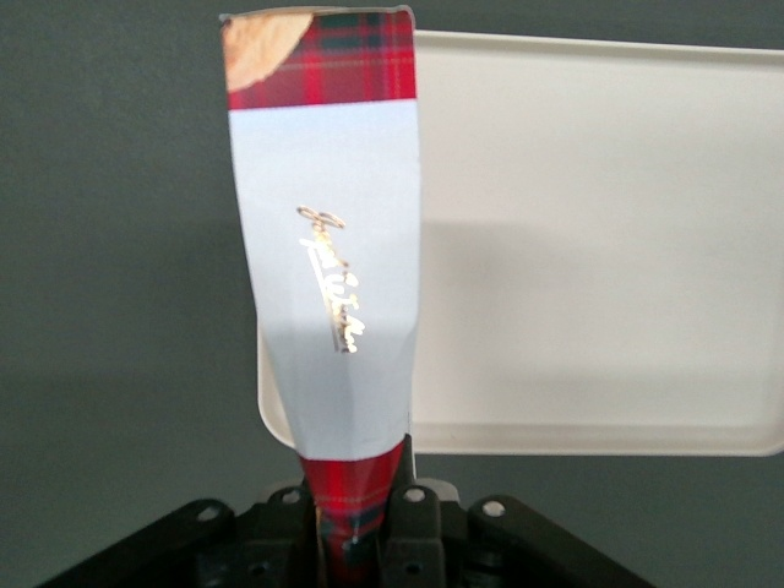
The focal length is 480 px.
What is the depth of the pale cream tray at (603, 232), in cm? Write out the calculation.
Real span ≈ 28.6 cm
Opposite edges: (598, 453), (602, 41)
Span in pixels = √((602 - 598)² + (453 - 41)²) = 412 px
Distance = focal length · real span / span in pixels = 480 · 28.6 / 412 = 33.3 cm
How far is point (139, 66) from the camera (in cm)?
29.2
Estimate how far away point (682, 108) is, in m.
0.32
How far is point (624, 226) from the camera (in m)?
0.33
